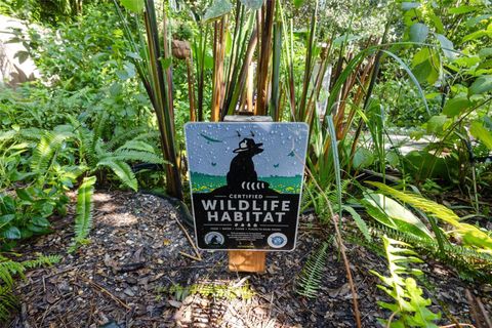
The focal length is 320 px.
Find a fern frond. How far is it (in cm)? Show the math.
Location: (419, 203)
Opposite edges: (367, 181), (459, 219)
Size in the image = sqrt((459 - 367)^2 + (219 - 181)^2) = 100 px
True size ≈ 20.2 cm
Depth = focal length * true size / size in the image = 320 * 20.2 / 100 = 64.6 cm
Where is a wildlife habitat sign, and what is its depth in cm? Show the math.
Location: (246, 183)
Opposite edges: (246, 123), (246, 249)
Size in the image = 249 - 123 = 126 px
True size ≈ 28.7 cm
Depth = focal length * true size / size in the image = 320 * 28.7 / 126 = 72.9 cm
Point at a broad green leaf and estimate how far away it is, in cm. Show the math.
Location: (395, 215)
Opposite edges: (364, 197), (432, 237)
Size in the image = sqrt((432 - 364)^2 + (237 - 197)^2) = 79 px
True size ≈ 18.8 cm
Depth = focal length * true size / size in the image = 320 * 18.8 / 79 = 76.2 cm
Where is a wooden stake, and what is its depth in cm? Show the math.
Location: (246, 256)
Opposite edges: (246, 271), (248, 117)
Size in the image = sqrt((248 - 246)^2 + (271 - 117)^2) = 154 px
True size ≈ 40.4 cm
Depth = focal length * true size / size in the image = 320 * 40.4 / 154 = 83.9 cm
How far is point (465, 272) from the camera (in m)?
0.877
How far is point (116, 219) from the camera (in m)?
1.037
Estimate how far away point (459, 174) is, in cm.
128.2
